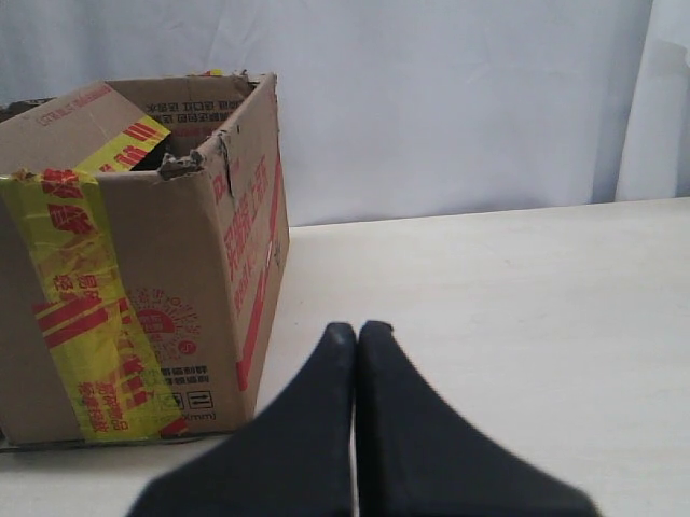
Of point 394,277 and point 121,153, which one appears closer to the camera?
point 121,153

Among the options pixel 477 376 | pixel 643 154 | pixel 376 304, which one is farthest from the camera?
pixel 643 154

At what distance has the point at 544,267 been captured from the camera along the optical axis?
1.718ft

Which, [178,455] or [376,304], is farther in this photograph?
[376,304]

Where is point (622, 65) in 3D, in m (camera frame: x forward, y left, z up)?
(0.596, -0.310, 0.191)

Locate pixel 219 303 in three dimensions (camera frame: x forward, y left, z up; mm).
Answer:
(310, 72, -38)

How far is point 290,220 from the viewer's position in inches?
26.56

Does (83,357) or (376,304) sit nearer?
(83,357)

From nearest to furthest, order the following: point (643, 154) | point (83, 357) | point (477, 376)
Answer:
point (83, 357)
point (477, 376)
point (643, 154)

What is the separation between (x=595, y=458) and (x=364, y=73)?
44.4 centimetres

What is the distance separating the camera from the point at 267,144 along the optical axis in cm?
44.9

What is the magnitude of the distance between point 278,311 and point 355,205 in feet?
0.733

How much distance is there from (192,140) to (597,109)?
45.6 cm

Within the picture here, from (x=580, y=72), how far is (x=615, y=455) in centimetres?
43.7

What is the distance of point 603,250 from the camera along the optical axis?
21.49 inches

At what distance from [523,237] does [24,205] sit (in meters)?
0.478

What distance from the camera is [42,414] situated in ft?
1.126

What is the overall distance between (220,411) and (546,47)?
1.657 ft

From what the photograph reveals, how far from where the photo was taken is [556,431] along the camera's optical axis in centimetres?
33.7

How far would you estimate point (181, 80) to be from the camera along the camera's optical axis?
50.0cm

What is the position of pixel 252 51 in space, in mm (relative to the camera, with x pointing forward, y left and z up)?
(593, 101, 207)

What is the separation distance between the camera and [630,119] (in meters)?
0.614

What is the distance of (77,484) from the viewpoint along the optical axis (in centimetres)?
33.6
